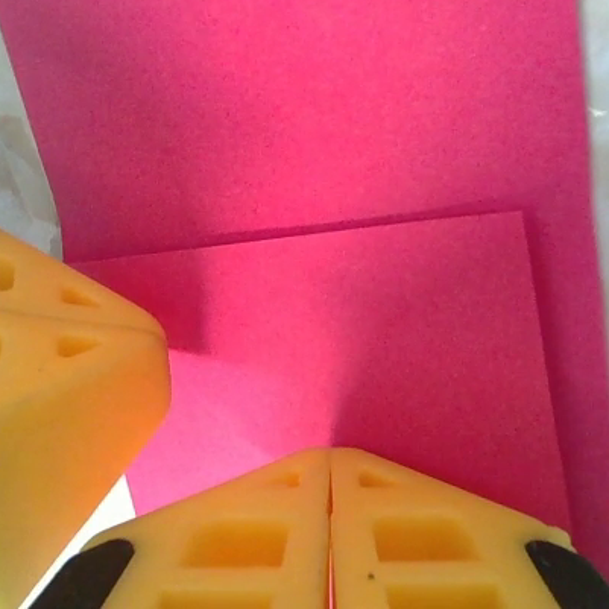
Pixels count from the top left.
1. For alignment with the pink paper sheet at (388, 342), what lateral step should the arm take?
0.007 m right.
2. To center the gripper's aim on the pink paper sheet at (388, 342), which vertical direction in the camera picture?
Up.
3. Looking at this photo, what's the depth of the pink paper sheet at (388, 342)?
0.083 m.
